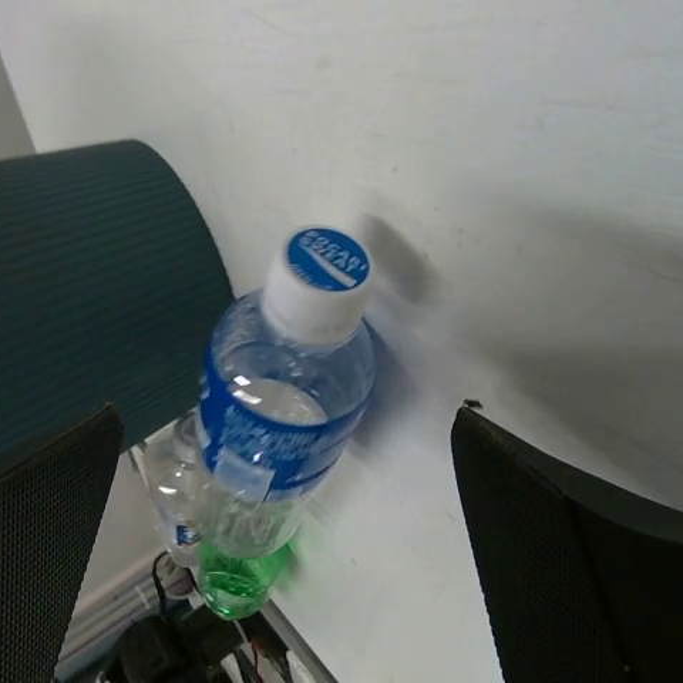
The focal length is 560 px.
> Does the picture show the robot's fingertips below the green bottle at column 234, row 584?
no
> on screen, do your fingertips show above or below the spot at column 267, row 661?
above
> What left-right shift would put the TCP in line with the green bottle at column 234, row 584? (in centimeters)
left 4.7
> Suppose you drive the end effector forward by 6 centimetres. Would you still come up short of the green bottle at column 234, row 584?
no
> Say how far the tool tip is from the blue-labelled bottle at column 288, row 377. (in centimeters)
3.3
